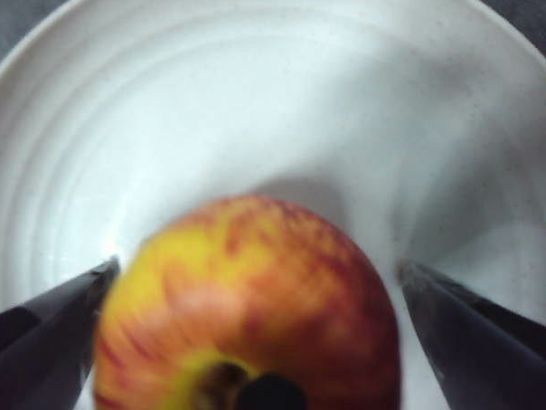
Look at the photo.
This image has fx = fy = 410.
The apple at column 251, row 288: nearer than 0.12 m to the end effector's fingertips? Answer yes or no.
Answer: Yes
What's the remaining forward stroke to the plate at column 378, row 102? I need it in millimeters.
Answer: Approx. 9 mm
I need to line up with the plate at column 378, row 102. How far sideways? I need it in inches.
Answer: Right: 1.4 in
